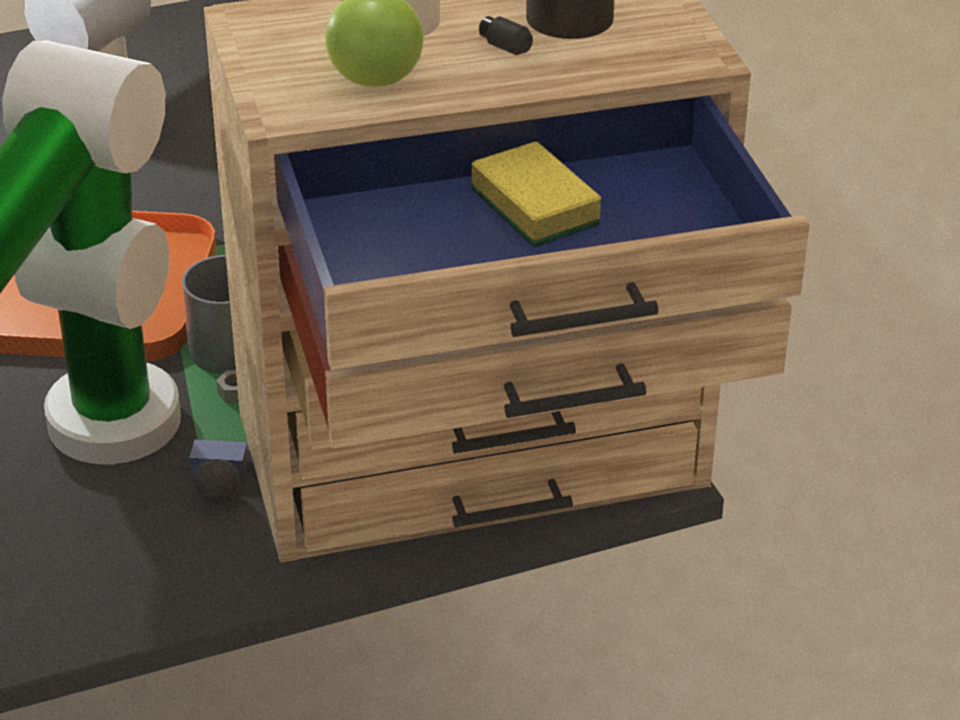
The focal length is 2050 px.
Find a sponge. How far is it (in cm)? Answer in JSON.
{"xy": [536, 194], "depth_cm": 166.2}
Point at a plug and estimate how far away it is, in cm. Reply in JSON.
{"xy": [506, 34], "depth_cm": 171.2}
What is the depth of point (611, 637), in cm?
270.3
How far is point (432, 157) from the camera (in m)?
1.71
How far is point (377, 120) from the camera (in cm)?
164.3
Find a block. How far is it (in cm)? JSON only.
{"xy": [219, 451], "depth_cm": 199.0}
